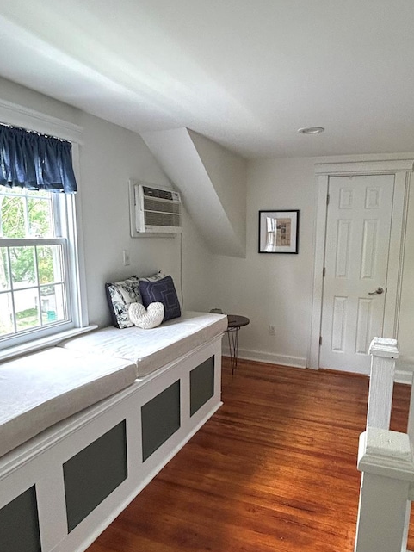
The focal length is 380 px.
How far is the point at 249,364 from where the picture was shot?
430 centimetres

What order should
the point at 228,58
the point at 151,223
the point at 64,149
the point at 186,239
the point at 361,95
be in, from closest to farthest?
the point at 228,58, the point at 361,95, the point at 64,149, the point at 151,223, the point at 186,239

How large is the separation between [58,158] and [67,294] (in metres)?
0.88

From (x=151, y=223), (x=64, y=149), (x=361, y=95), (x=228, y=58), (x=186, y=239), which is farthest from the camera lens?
(x=186, y=239)

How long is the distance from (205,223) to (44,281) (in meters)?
1.99

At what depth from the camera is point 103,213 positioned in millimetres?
2893

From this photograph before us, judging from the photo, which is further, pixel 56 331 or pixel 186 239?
pixel 186 239

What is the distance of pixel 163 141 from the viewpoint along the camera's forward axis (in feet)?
10.5

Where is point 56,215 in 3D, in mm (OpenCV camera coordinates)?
(-978, -388, 2582)

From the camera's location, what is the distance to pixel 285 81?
6.44 feet

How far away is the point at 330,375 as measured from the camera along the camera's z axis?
3941mm

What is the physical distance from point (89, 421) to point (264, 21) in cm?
182

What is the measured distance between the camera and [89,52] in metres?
1.74

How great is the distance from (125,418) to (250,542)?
0.90 metres

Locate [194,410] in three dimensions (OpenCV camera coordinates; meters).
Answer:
(-0.09, 1.03, 2.86)

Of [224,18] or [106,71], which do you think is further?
[106,71]

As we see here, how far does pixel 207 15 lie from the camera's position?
1.39m

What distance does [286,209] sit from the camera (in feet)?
13.5

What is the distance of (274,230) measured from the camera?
4186 millimetres

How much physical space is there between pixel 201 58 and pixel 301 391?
2.89 metres

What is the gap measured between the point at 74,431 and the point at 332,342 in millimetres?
3034

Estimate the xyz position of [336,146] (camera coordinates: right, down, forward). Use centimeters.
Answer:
(117, -116, 342)
